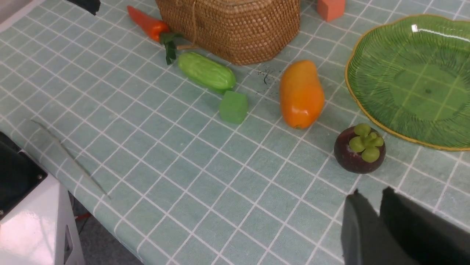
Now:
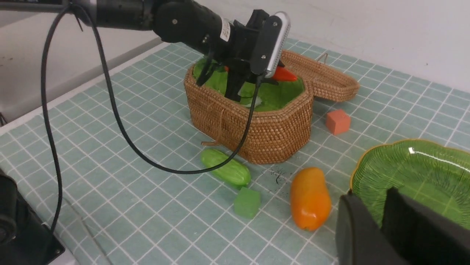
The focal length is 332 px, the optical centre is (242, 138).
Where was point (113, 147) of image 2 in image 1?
[82, 63]
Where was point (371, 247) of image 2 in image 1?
on the gripper
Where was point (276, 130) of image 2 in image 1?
[258, 20]
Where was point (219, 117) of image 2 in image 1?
[191, 13]
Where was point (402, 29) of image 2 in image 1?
out of view
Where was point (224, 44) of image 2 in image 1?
moved
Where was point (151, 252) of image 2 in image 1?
[137, 167]
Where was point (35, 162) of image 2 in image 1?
[1, 89]
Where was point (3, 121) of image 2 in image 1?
out of view
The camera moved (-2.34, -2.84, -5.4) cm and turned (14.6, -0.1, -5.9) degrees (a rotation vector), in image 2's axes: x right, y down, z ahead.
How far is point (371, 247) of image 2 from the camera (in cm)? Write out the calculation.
Match in image 1: it moves with the camera, so can't triangulate
Estimated depth: about 7.9 cm
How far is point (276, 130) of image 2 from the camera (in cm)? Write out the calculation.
Match in image 1: (258, 20)
Lens distortion: small
Without the rotation = (258, 20) rotated by (-14.6, 0.1, 5.9) degrees = (265, 111)
Parallax in y = 111 - 130 = -19 px
Pixels from centre = 111 - 138 = -27 px
Depth = (focal length * move down - pixels from centre * move ahead) / parallax = (332 * (-2.84) - (-27) * (-5.4)) / (-19) = (-942.88 - 145.8) / (-19) = -1088.68 / (-19) = 57.3 cm
